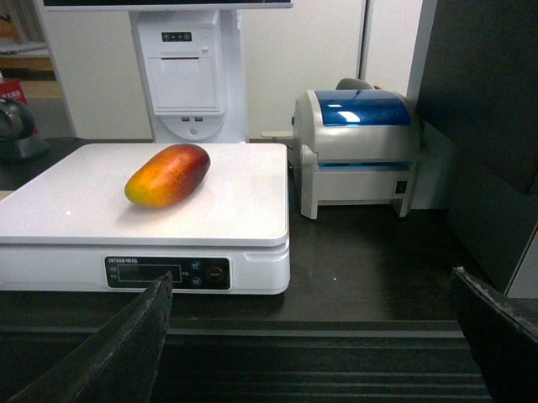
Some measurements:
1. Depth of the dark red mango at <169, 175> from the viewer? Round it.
0.37 meters
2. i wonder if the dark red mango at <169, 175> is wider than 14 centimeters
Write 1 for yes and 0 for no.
0
